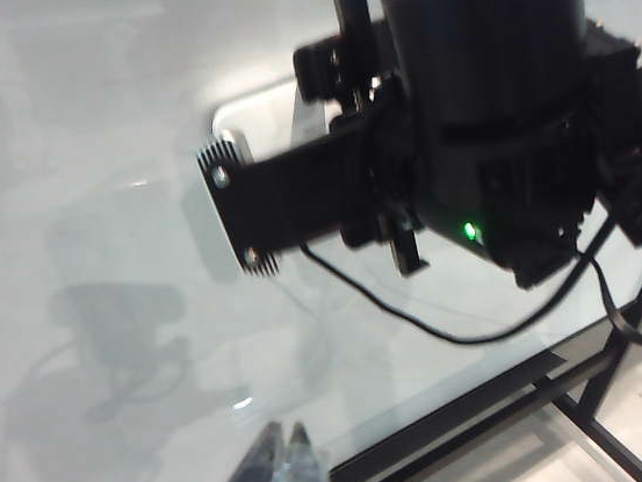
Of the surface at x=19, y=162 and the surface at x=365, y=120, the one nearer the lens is the surface at x=365, y=120.
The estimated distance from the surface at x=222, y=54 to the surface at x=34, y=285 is 19.2cm.
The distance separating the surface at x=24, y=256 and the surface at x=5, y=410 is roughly 13.0cm.
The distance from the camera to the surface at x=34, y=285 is 35.0cm.
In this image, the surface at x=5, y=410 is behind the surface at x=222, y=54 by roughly 5.7cm.
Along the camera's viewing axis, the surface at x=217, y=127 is 35.4cm out.
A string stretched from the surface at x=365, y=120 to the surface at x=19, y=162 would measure 19.9cm.
